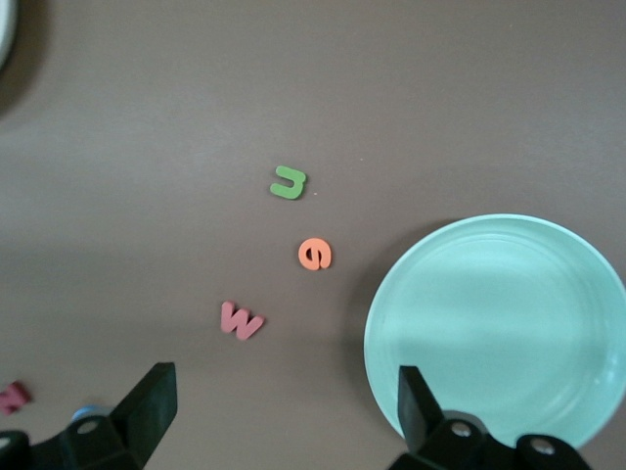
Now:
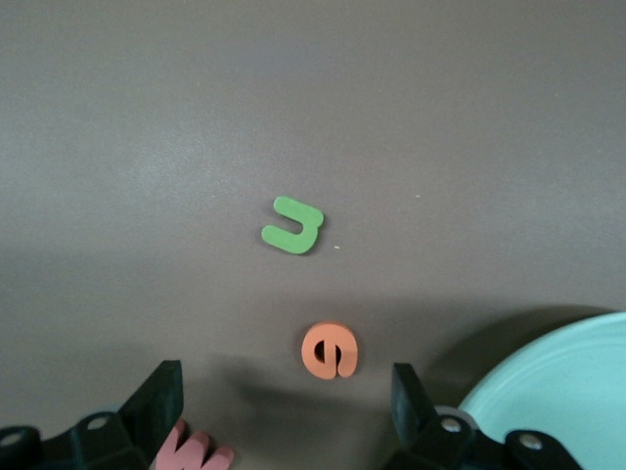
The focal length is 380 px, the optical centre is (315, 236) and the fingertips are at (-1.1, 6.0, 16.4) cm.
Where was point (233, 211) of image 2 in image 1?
[252, 177]
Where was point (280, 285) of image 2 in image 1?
[283, 218]
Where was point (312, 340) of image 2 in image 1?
[304, 248]
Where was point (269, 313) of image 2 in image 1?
[278, 235]
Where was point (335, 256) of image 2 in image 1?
[314, 198]
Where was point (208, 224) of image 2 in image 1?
[238, 186]
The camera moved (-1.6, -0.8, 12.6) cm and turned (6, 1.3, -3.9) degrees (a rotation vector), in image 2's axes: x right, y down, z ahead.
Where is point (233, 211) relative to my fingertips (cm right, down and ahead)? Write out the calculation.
Match in image 1: (252, 177)
Lens distortion: small
With the camera's turn undone = (252, 177) rotated by (-6, -1.3, 3.9) degrees = (247, 213)
Disparity in x = 247 − 233 = 14 px
Pixels from centre = 247 − 315 = -68 px
Depth = (focal length × move right − pixels from centre × move ahead) ÷ disparity = (380 × (-1.6) − (-68) × 12.6) ÷ 14 = (-608 − (-856.8)) ÷ 14 = 248.8 ÷ 14 = 17.8 cm
Right of the camera = (x − centre x) × depth ÷ focal length = (233 − 315) × 17.8 ÷ 380 = -3.8 cm
Down from the camera = (y − centre y) × depth ÷ focal length = (211 − 236) × 17.8 ÷ 380 = -1.2 cm
From the fingertips = (right, down, depth) − fingertips = (-3.8, -1.2, 17.8) − (-1.1, 6.0, 16.4) = (-2.7, -7.2, 1.4) cm
Would closing now pinch that exact spot? no
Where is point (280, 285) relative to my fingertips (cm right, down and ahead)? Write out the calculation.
Match in image 1: (283, 218)
Lens distortion: small
With the camera's turn undone = (283, 218) rotated by (-6, -1.3, 3.9) degrees = (274, 255)
Disparity in y = 255 − 285 = -30 px
Pixels from centre = 255 − 236 = 19 px
Depth = (focal length × move down − pixels from centre × move ahead) ÷ disparity = (380 × (-0.8) − 19 × 12.6) ÷ (-30) = (-304 − 239.4) ÷ (-30) = -543.4 ÷ (-30) = 18.1 cm
Right of the camera = (x − centre x) × depth ÷ focal length = (280 − 315) × 18.1 ÷ 380 = -1.7 cm
Down from the camera = (y − centre y) × depth ÷ focal length = (285 − 236) × 18.1 ÷ 380 = 2.3 cm
From the fingertips = (right, down, depth) − fingertips = (-1.7, 2.3, 18.1) − (-1.1, 6.0, 16.4) = (-0.6, -3.7, 1.7) cm
Would closing now pinch that exact spot? no
